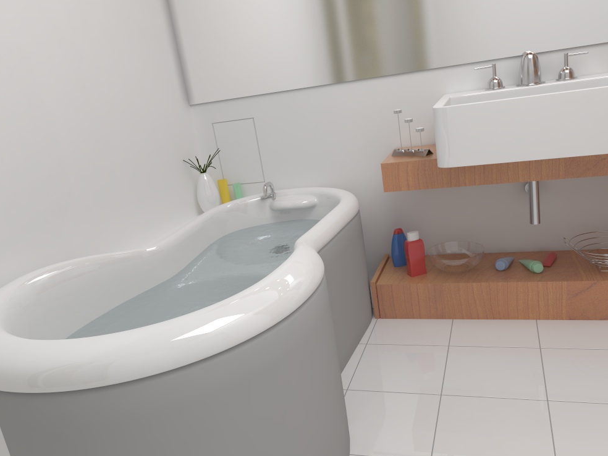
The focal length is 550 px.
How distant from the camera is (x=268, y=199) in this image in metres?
2.72

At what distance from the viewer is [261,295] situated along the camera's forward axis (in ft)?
4.15

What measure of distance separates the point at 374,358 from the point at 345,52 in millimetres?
1364

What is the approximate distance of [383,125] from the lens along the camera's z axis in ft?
8.42

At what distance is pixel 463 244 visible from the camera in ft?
8.34

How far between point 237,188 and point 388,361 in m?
1.25

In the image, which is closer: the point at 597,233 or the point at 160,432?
the point at 160,432

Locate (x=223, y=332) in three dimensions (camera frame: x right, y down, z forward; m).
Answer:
(-0.17, 0.22, 1.17)

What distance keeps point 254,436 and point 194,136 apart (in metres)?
1.95

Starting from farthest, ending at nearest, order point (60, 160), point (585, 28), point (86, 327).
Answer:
1. point (585, 28)
2. point (60, 160)
3. point (86, 327)

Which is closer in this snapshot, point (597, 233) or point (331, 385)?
point (331, 385)

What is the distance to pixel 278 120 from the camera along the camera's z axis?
2.72 metres

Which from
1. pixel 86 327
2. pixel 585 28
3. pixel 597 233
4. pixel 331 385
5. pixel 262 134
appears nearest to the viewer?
pixel 331 385

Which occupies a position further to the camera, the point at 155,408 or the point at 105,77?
the point at 105,77

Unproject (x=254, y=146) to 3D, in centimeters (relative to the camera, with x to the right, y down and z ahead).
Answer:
(-25, -42, 281)

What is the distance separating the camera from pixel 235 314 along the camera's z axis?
3.94 ft

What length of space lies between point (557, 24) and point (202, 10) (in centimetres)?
159

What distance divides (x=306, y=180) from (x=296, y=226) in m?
0.31

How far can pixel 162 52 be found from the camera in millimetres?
2636

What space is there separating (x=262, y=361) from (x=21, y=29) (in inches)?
57.0

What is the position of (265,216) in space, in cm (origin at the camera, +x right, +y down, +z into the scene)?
(-19, -6, 272)

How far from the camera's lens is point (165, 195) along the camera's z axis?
2.60 meters

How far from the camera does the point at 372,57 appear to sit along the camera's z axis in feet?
8.13
